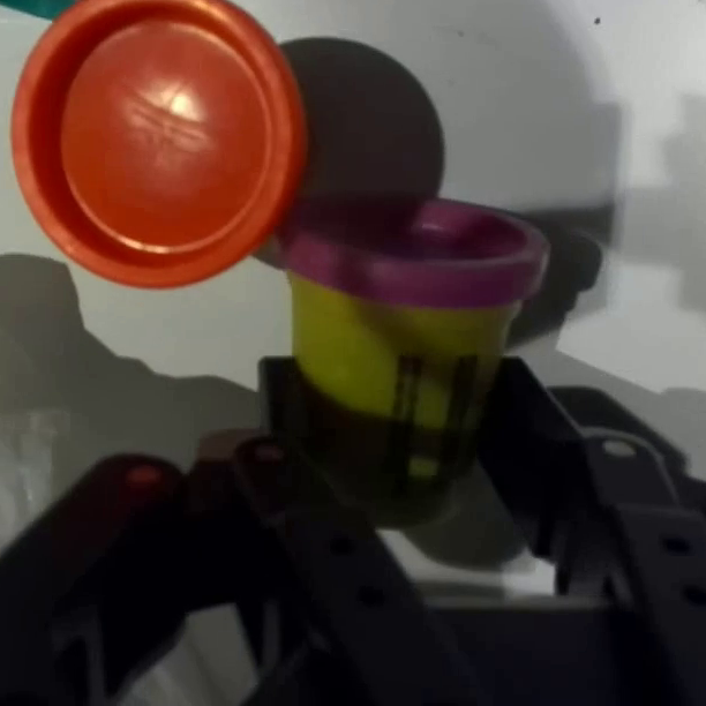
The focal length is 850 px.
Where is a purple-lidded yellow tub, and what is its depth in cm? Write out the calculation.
Position in the image: (403, 337)
Edges: (290, 310), (490, 387)
Size in pixels = sqrt((490 - 290)^2 + (387 - 310)^2) = 214 px
True size: about 3.9 cm
Distance = focal length * true size / size in pixels = 850 * 3.9 / 214 = 15.5 cm
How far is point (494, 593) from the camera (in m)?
0.20
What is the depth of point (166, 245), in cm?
15.2
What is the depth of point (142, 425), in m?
0.22
